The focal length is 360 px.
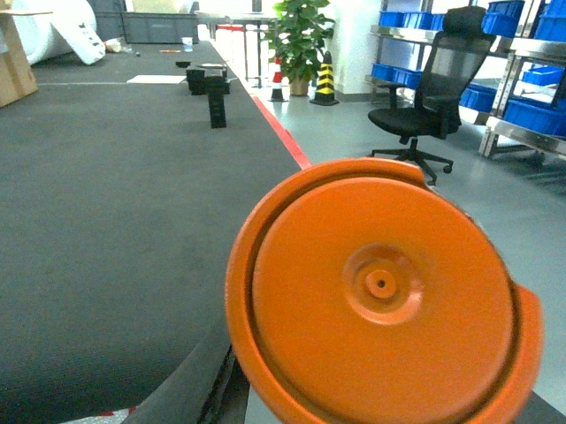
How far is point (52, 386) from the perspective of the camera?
1.070ft

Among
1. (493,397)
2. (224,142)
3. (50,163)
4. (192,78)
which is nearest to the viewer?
(493,397)

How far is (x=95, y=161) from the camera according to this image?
29.32 inches

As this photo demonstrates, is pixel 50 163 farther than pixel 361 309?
Yes

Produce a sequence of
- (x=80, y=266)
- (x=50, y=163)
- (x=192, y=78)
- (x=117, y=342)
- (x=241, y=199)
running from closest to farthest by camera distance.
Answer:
(x=117, y=342)
(x=80, y=266)
(x=241, y=199)
(x=50, y=163)
(x=192, y=78)

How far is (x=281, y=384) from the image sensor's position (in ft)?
0.220

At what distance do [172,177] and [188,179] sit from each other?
3.1 cm

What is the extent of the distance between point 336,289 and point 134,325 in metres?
0.361

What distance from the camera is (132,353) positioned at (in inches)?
13.84

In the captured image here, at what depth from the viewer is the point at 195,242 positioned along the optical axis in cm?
49.9

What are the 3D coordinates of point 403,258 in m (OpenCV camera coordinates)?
(0.023, 0.008, 0.073)

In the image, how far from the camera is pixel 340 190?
0.069 meters

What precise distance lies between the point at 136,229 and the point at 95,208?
0.350 ft

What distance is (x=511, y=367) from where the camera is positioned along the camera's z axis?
67 mm

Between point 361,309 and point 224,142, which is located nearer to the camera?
point 361,309

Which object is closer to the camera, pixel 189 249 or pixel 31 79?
pixel 189 249

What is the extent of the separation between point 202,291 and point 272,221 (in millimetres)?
372

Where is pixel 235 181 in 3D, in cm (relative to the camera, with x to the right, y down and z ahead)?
(-10.3, -7.4, 68.1)

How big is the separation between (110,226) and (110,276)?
121 mm

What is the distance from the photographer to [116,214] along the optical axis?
21.93 inches

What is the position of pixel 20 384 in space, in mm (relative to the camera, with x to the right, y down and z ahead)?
(-245, 150, 323)

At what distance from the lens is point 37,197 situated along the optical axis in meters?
0.599
